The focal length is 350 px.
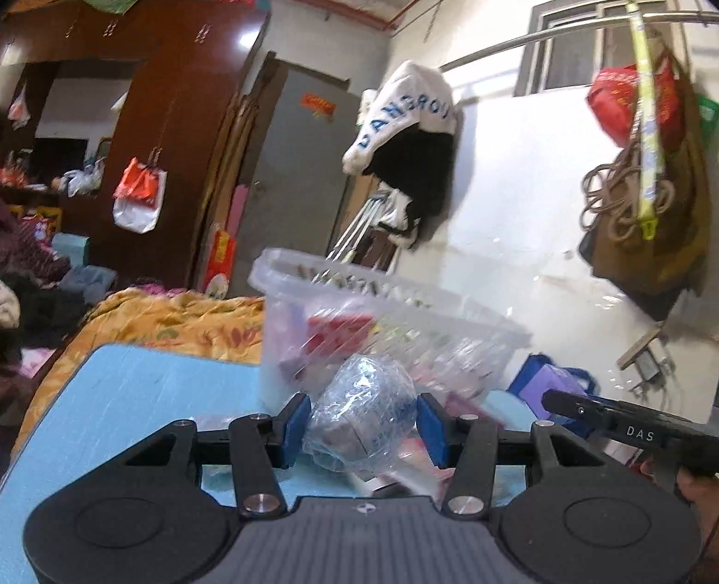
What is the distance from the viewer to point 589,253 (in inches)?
22.81

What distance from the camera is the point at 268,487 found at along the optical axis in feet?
0.198

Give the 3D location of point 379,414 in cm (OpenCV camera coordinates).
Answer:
(0.7, 4.6, 12.6)

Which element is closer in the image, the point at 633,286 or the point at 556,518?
the point at 556,518

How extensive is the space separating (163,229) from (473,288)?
195.6 centimetres

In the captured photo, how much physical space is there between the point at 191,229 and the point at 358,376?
2.316 metres

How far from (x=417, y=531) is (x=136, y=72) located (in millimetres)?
2708

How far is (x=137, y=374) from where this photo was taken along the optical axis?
273mm

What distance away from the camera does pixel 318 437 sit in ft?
0.396

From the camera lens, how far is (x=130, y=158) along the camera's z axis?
1806 mm

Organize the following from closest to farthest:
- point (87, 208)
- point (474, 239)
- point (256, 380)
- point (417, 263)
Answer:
point (256, 380)
point (474, 239)
point (417, 263)
point (87, 208)

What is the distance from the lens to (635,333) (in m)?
0.597

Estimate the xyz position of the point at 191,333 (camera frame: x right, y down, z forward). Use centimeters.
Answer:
(-48.4, 11.1, 90.3)

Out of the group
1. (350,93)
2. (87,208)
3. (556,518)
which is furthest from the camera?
(350,93)

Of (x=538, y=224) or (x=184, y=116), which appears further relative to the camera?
(x=184, y=116)

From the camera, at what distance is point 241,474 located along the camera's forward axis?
2.59 inches

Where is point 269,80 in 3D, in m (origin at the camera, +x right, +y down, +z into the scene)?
(-0.741, -1.775, 2.408)

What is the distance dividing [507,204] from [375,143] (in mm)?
516

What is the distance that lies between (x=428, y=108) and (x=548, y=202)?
72.0cm

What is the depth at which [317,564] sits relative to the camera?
4.0cm

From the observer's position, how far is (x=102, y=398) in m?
0.218

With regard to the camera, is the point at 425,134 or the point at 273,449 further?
the point at 425,134

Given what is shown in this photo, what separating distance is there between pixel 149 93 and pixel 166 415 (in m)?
2.433
